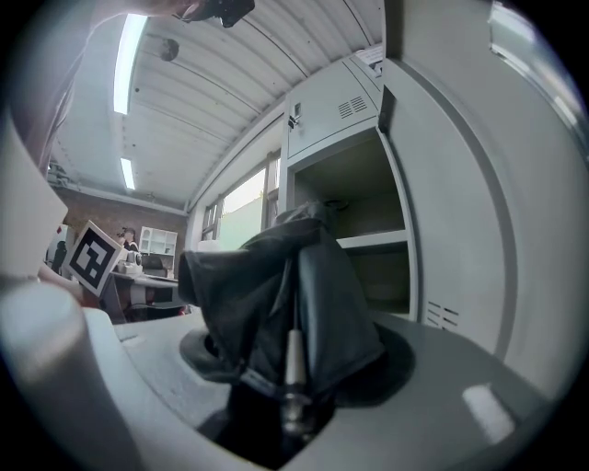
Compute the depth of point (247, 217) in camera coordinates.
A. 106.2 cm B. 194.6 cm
B.
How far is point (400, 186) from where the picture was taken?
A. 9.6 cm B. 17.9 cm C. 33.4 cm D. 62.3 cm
B.
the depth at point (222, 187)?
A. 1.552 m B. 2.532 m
B.
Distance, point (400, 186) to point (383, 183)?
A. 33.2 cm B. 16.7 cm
A.
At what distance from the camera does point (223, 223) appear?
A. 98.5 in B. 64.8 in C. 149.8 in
A.
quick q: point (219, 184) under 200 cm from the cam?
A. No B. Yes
A.
